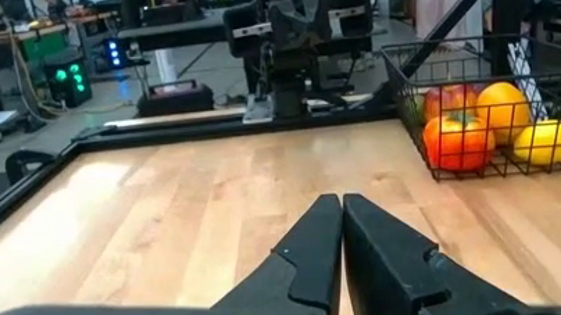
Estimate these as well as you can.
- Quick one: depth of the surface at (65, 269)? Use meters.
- 0.452m.
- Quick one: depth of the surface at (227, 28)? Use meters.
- 0.556m.
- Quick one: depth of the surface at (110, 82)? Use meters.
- 5.631m.
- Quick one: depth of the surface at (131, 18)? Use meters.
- 1.371m.
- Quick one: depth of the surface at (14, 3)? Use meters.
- 4.602m.
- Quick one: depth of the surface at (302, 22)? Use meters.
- 0.522m.
